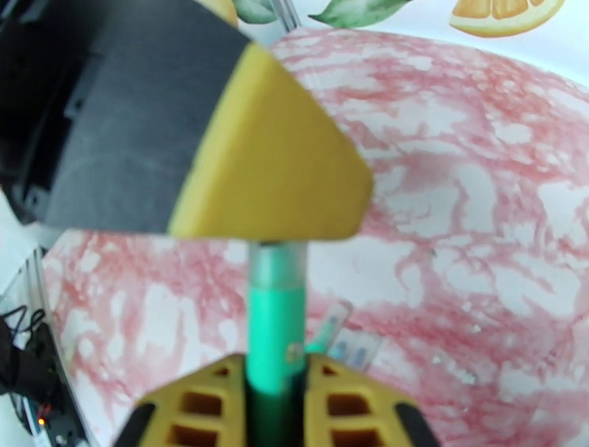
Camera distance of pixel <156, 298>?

316 millimeters

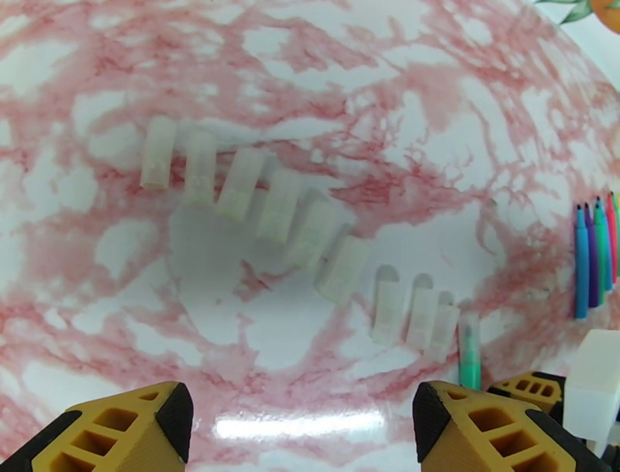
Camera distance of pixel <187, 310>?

156 millimeters

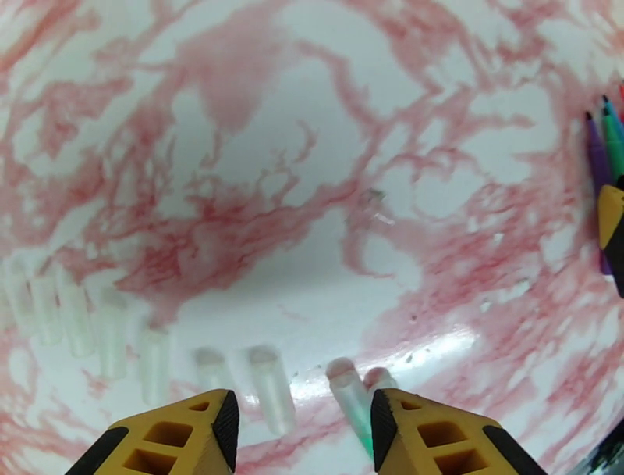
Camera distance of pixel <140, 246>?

138 millimeters

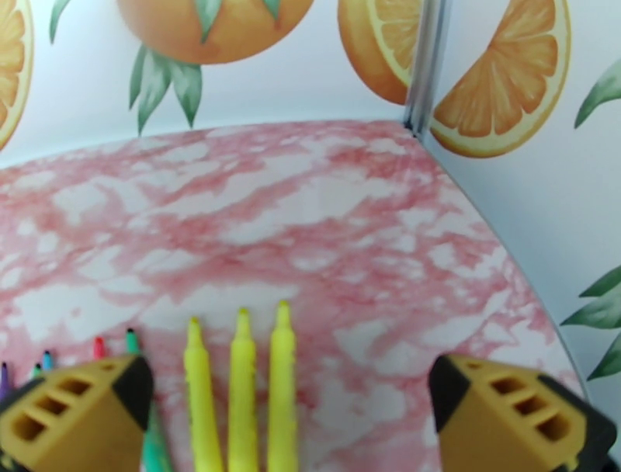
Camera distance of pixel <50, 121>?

357 millimeters

